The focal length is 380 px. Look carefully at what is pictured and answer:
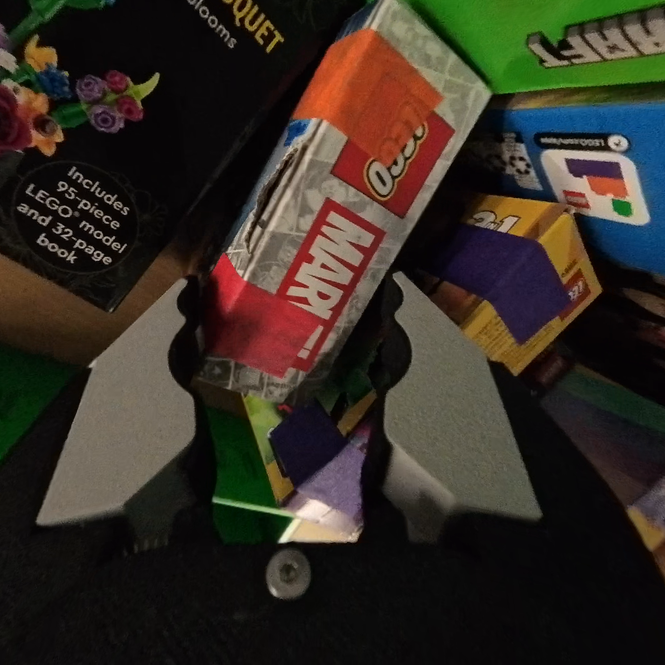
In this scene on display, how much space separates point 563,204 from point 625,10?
6.3cm

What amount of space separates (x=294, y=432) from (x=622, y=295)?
17.9 cm

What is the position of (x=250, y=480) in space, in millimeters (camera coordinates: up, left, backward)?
(-86, 51, -226)

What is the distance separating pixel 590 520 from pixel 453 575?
0.027 meters

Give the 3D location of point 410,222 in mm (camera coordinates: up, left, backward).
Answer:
(38, -25, -130)

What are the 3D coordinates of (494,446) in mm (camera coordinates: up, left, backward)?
(-21, -29, -77)

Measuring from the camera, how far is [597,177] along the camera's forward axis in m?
0.123

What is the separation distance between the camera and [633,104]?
0.319ft

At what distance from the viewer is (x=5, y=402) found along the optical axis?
173 mm

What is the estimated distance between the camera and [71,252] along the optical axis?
0.366ft

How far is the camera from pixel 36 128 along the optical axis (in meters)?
0.094

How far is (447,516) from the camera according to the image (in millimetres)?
67

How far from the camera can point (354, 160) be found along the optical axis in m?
0.113

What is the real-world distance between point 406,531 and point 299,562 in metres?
0.017

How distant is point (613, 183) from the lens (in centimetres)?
12.0

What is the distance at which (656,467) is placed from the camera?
16.0 cm

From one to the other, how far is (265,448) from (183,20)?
0.151 metres
